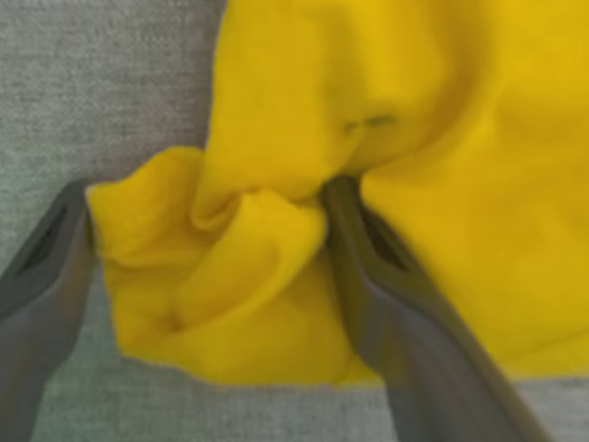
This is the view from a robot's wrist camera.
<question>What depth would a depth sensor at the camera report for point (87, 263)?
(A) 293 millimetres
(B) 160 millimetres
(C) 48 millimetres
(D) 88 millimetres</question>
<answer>(D)</answer>
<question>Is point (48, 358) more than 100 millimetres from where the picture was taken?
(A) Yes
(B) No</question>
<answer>(B)</answer>
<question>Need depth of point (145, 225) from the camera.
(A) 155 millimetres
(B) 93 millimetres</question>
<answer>(B)</answer>
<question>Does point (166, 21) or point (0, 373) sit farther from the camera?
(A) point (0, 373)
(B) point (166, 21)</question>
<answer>(B)</answer>
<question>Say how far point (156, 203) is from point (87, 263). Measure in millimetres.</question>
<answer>15 millimetres</answer>
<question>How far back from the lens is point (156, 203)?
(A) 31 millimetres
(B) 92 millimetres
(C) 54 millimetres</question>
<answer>(B)</answer>
